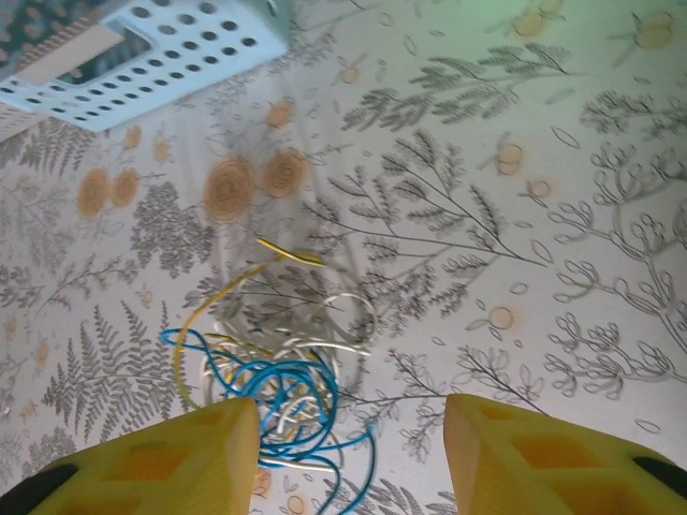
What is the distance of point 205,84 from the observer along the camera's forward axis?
0.27 metres

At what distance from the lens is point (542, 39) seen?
0.589 ft

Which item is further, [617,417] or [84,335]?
[84,335]

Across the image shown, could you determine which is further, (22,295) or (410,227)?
(22,295)

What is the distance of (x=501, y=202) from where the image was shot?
6.94 inches

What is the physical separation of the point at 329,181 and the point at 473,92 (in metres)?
0.08

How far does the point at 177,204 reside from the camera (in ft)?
0.90

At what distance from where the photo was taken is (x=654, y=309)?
145mm

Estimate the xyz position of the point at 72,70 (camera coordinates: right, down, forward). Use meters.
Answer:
(-0.166, -0.113, 0.250)

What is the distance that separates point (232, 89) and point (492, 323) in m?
0.21

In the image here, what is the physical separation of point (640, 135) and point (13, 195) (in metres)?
0.49

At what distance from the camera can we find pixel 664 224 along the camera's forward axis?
148 millimetres

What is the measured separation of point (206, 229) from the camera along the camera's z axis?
0.26 metres

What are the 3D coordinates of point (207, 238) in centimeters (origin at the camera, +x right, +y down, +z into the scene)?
(-8.5, -1.1, 25.7)

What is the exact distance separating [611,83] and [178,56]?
224 millimetres

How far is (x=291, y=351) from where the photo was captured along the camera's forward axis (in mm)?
213

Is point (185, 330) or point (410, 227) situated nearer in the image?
point (410, 227)
